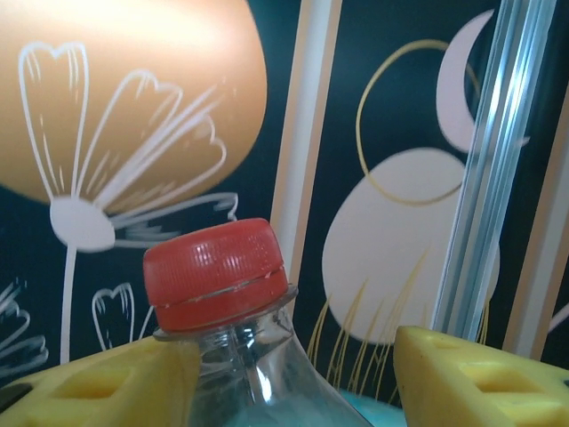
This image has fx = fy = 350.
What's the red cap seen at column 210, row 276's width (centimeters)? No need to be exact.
approx. 2 centimeters
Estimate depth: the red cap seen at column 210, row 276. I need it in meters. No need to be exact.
approx. 0.08 meters
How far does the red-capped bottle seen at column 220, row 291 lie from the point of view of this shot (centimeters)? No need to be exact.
approx. 8 centimeters
